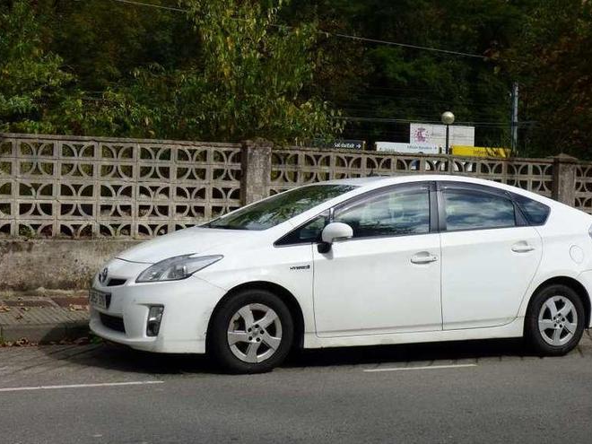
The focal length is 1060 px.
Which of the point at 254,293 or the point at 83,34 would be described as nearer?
the point at 254,293

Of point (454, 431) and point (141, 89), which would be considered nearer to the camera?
point (454, 431)

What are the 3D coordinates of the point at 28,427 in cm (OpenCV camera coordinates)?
(-159, 122, 640)

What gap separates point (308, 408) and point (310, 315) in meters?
1.49

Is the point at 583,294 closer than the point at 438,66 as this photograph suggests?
Yes

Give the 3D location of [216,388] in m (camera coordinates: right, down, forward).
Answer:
(-0.57, 1.21, 7.72)

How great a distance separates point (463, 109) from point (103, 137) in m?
47.4

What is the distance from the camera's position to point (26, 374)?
8.24 m

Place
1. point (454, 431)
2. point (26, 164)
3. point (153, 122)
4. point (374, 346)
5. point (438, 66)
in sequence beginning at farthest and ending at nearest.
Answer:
1. point (438, 66)
2. point (153, 122)
3. point (26, 164)
4. point (374, 346)
5. point (454, 431)

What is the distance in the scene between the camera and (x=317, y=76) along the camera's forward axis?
49.5 metres

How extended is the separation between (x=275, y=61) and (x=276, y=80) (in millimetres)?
301

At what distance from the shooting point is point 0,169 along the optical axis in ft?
39.5

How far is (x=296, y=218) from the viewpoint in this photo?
8.66 meters

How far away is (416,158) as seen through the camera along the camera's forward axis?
13.8 m

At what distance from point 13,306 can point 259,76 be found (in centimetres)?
500

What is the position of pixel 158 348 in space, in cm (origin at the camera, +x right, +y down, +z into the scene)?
(-104, 95, 807)

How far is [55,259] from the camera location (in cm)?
1211

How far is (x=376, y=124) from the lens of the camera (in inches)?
2377

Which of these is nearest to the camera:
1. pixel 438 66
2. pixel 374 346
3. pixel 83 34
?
pixel 374 346

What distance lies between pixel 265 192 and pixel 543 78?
26.0ft

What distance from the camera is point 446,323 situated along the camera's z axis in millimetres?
8962

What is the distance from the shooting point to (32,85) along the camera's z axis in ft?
53.5

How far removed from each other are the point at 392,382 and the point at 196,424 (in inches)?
80.2
